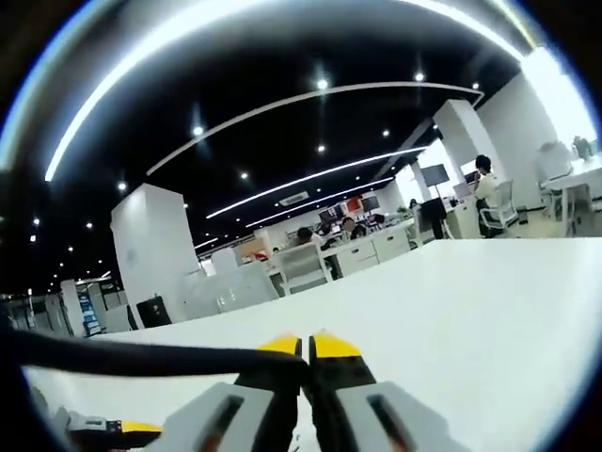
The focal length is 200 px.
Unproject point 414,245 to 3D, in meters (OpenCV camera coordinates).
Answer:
(1.246, 0.079, 2.008)

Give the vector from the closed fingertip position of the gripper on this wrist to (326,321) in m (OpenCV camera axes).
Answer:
(0.033, 0.109, 0.239)

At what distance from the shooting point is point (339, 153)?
4.184 meters

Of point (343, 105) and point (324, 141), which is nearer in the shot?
point (343, 105)

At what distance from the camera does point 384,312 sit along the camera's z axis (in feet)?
1.028

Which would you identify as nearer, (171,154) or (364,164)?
(171,154)

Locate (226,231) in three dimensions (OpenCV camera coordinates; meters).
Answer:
(-1.773, -0.162, 4.277)

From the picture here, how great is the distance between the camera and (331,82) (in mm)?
2030

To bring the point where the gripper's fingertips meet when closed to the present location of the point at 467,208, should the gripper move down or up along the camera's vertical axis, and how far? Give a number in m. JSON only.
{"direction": "up", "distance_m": 0.438}

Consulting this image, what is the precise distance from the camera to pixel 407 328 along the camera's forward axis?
23.0 centimetres

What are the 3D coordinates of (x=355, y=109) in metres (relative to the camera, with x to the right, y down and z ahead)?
(0.865, -2.191, 2.793)

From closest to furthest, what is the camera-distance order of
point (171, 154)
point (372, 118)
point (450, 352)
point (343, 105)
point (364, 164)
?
point (450, 352)
point (171, 154)
point (343, 105)
point (372, 118)
point (364, 164)

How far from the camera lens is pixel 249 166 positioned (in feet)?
11.963

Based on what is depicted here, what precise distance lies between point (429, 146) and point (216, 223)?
5.952m

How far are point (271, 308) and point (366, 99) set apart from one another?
11.071 ft

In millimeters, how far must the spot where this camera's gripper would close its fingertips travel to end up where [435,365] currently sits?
140

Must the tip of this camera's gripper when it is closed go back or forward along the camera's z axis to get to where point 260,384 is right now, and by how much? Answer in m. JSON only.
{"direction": "back", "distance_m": 0.068}

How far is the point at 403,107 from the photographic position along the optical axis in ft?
9.302

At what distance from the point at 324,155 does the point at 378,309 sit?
4275 millimetres

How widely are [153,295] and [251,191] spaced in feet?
9.612

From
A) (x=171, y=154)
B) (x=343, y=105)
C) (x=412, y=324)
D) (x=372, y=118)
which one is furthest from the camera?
(x=372, y=118)

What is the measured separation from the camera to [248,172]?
3.857 m

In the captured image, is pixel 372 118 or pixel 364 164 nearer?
pixel 372 118

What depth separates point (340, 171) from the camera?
433.4cm

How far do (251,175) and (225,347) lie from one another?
4.077m

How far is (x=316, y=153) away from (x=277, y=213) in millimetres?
1530

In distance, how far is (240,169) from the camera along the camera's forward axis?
3615mm
